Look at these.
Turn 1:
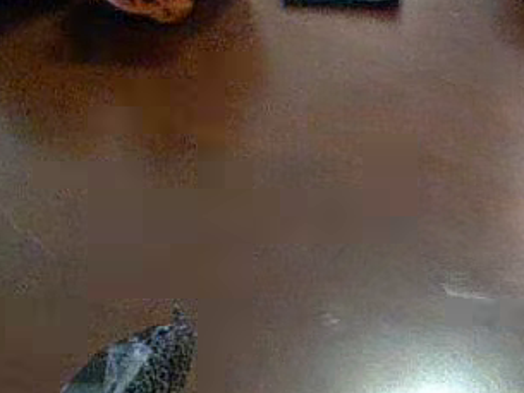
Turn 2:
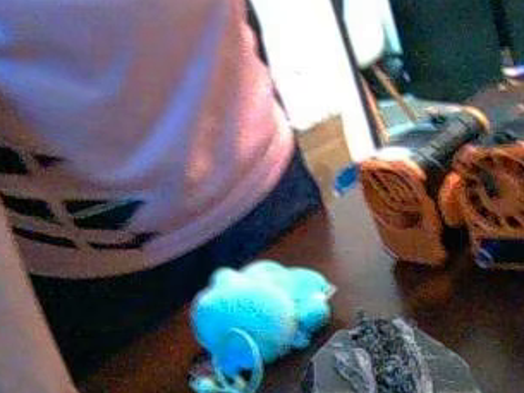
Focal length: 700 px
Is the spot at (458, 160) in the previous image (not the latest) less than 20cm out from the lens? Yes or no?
no
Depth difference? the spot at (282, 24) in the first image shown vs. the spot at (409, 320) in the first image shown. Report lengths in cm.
16.1cm
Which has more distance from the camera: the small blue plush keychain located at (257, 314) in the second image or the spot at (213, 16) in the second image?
the spot at (213, 16) in the second image
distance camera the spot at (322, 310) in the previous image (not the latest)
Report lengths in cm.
19.7cm
